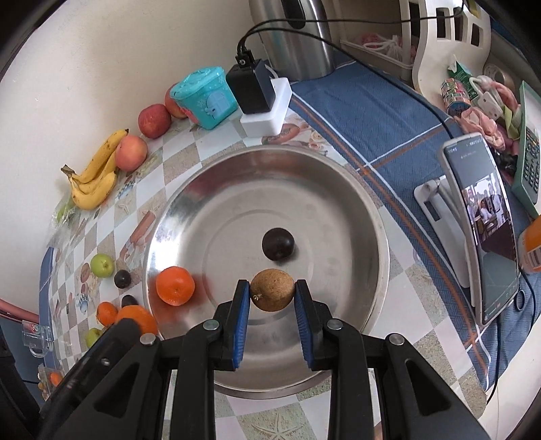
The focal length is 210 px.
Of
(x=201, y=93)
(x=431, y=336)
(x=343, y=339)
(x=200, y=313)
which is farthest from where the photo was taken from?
(x=201, y=93)

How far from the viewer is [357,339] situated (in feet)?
0.220

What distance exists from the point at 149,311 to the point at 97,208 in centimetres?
35.0

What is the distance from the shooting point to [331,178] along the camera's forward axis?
17.5 centimetres

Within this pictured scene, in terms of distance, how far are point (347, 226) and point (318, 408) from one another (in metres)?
0.164

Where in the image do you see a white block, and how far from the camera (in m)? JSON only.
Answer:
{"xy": [263, 123], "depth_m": 0.236}

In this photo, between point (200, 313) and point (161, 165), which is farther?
point (161, 165)

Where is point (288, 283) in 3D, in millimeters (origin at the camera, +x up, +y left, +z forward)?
(-29, -11, 114)

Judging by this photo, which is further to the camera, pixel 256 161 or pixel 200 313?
pixel 256 161

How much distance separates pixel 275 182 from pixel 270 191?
11mm

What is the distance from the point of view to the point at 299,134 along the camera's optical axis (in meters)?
0.241

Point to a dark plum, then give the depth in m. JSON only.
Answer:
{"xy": [277, 244], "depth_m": 0.170}

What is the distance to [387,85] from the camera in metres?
0.236

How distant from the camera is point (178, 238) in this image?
0.729ft

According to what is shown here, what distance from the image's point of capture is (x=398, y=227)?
0.164m

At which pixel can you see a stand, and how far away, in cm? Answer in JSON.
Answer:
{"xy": [445, 231], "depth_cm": 14.3}

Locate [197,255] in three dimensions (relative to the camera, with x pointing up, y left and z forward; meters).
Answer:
(-0.025, 0.079, 0.216)

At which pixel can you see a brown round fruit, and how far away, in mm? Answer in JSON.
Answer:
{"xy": [272, 293], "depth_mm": 112}

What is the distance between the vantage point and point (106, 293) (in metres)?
0.248

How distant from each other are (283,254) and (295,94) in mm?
262

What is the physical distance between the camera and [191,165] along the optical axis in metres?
0.276
